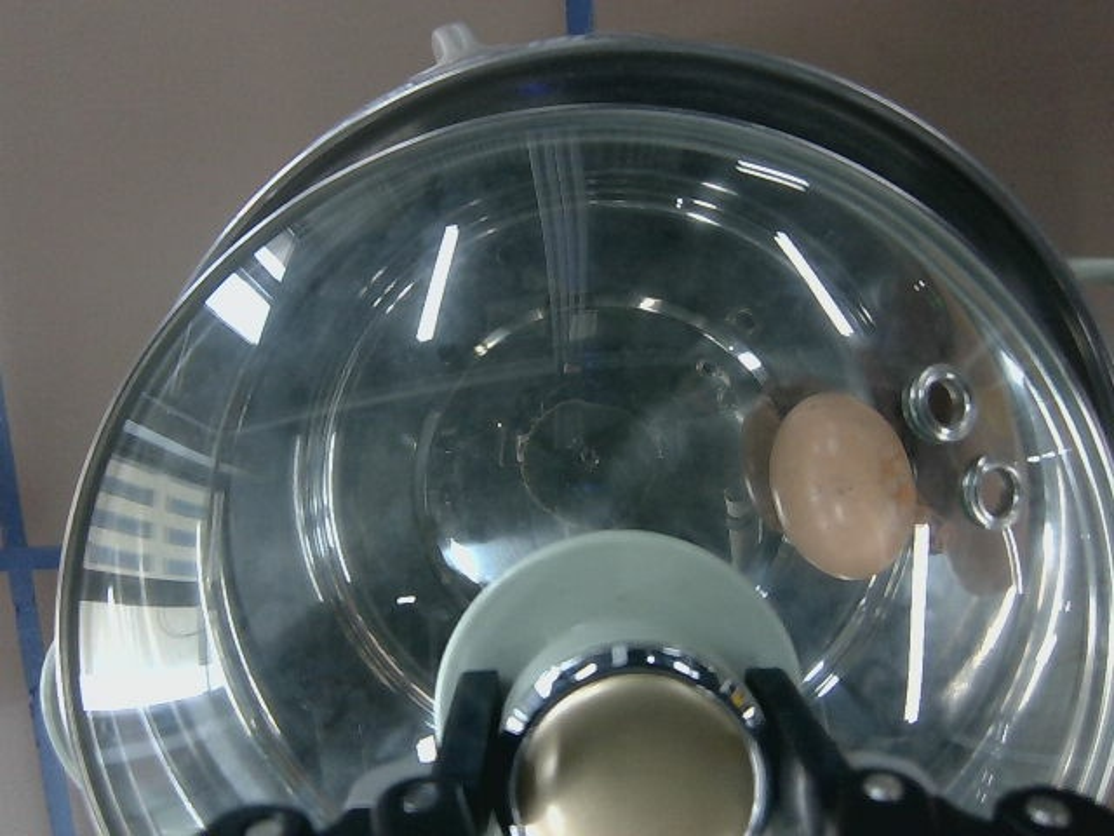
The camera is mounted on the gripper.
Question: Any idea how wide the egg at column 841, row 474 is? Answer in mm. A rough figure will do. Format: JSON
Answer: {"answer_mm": 43}

